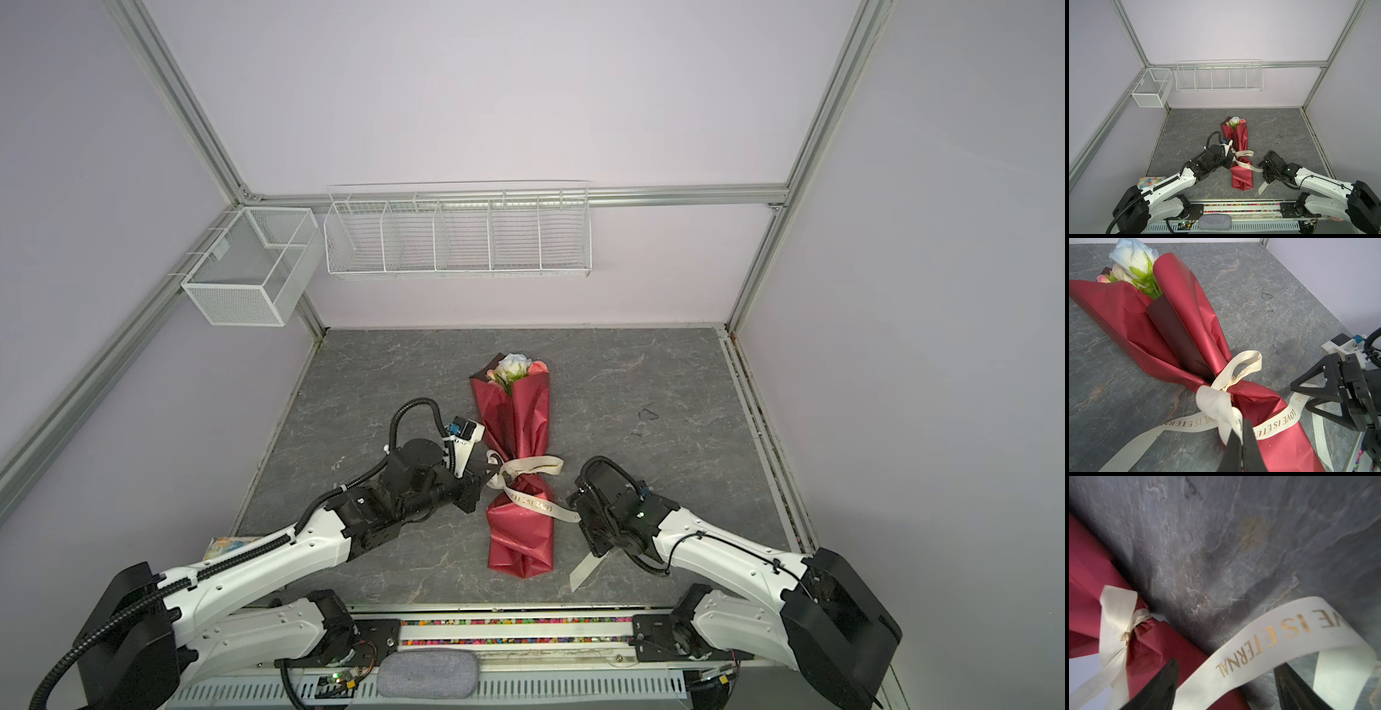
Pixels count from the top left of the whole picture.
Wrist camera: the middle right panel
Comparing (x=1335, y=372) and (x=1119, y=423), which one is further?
(x=1119, y=423)

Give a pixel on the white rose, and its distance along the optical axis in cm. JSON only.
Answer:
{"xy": [1132, 256], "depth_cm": 24.2}

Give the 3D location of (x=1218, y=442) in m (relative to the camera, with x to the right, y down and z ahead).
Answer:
(-0.009, 0.132, 0.217)

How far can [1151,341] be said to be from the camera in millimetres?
206

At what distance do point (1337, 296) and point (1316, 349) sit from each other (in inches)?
11.50

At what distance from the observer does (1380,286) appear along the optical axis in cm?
38.5

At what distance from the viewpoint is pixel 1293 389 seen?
0.218m

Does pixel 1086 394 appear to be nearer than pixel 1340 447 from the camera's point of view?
Yes

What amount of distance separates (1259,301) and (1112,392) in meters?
0.396

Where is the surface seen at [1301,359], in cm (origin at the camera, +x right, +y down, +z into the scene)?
(20.4, 1.2, 33.1)

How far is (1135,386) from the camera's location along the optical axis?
0.233 metres

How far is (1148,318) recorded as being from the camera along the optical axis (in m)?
0.216

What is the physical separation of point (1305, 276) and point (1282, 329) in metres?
0.357

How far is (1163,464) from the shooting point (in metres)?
0.196

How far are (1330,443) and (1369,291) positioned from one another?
0.507 metres

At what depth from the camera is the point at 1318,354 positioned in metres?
0.354

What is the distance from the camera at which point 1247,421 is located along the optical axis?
8.9 centimetres
